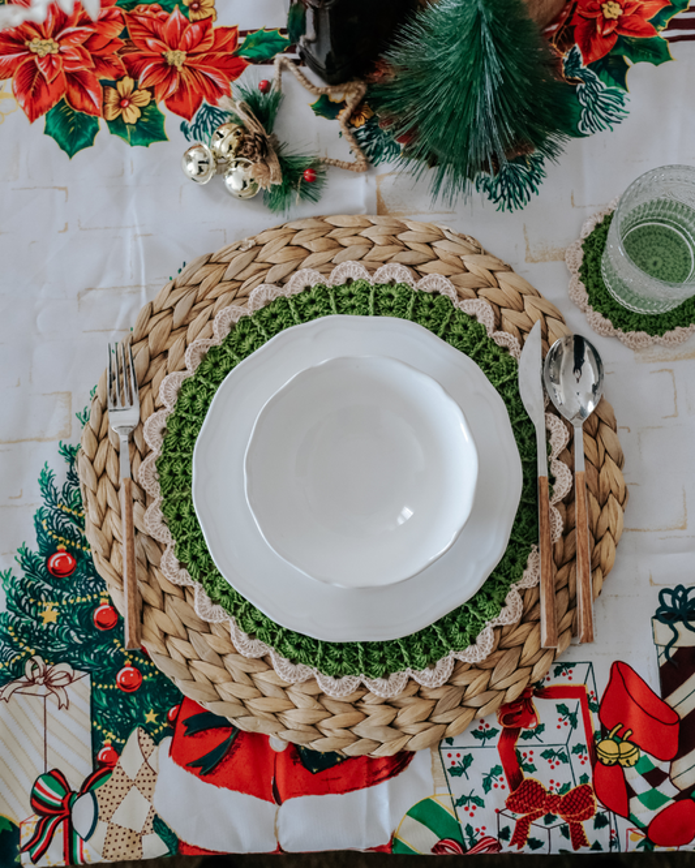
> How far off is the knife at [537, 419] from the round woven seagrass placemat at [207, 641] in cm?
28.1
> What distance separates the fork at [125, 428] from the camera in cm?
63.4
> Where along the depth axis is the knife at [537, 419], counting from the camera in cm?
61.9
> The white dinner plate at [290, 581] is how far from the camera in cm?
58.9
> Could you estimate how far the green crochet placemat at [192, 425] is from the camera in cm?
62.6
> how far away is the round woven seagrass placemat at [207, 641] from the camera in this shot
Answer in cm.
62.5
